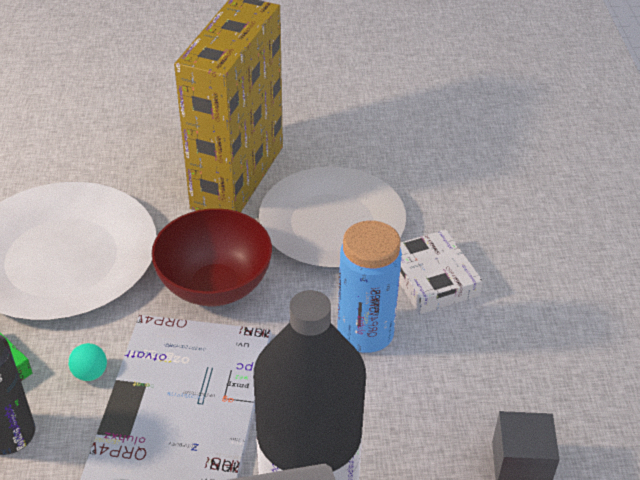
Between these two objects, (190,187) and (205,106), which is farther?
(190,187)

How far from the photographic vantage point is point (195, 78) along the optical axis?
3.580ft

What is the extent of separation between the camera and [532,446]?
3.067 feet

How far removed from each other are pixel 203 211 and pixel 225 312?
4.94 inches

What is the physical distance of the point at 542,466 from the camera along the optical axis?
0.935 meters

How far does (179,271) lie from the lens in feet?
3.773

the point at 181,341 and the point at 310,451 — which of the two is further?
the point at 181,341

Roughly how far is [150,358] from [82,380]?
0.074m

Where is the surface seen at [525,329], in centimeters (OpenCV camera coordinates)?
(23.0, 10.0, 110.7)

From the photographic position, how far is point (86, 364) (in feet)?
3.352

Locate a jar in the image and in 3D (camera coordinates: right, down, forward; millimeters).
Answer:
(369, 285), at (50, 46, 998)

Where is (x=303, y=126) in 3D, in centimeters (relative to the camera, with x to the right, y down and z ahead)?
(-2.3, -15.7, 136.4)

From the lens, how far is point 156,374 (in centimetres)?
104.2

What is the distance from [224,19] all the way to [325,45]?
377 millimetres

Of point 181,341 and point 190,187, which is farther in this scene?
point 190,187

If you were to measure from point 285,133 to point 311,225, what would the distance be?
7.47 inches

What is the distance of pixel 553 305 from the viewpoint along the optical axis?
3.718ft

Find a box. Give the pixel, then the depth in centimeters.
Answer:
(436,272), 113.1 centimeters

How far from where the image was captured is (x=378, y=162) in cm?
131.1
